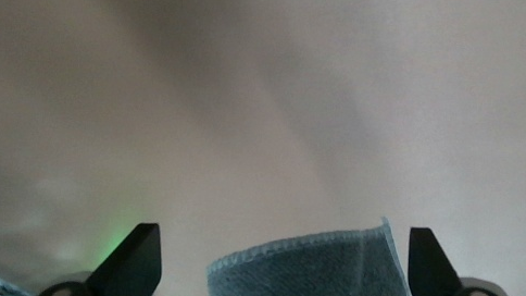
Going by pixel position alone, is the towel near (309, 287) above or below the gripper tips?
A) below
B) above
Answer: A
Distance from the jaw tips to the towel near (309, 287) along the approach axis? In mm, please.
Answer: 6 millimetres
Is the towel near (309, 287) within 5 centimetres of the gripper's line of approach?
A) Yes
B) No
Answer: A
